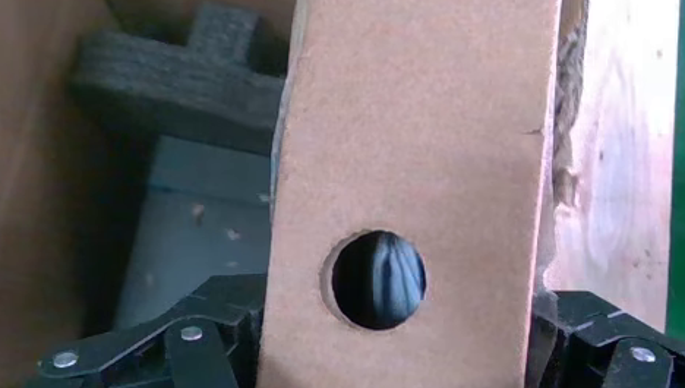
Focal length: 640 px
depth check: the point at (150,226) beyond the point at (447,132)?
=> Yes.
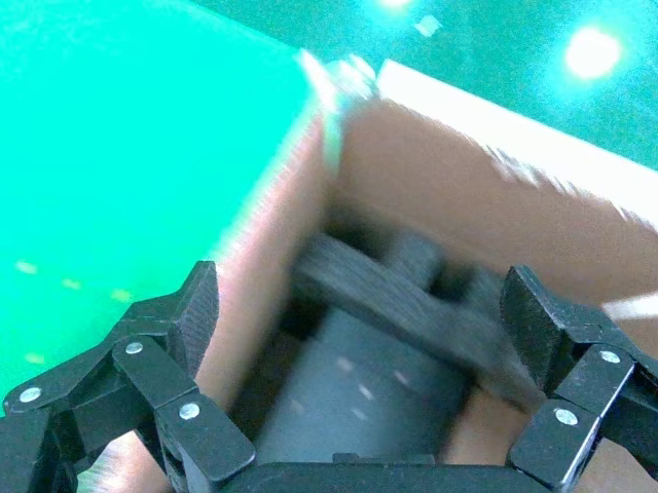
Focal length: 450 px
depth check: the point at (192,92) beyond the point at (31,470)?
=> Yes.
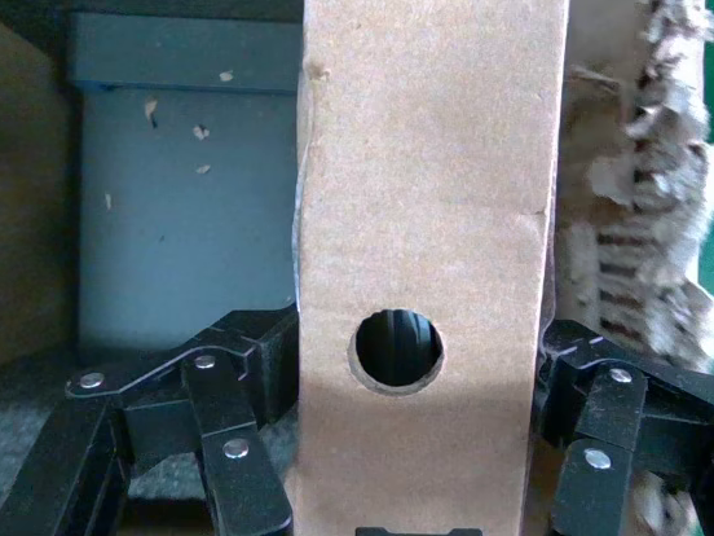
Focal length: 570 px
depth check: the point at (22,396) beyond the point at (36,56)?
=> No.
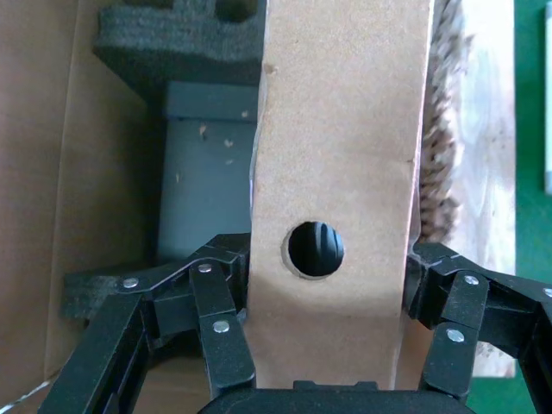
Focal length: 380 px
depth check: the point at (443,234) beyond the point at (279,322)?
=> Yes.
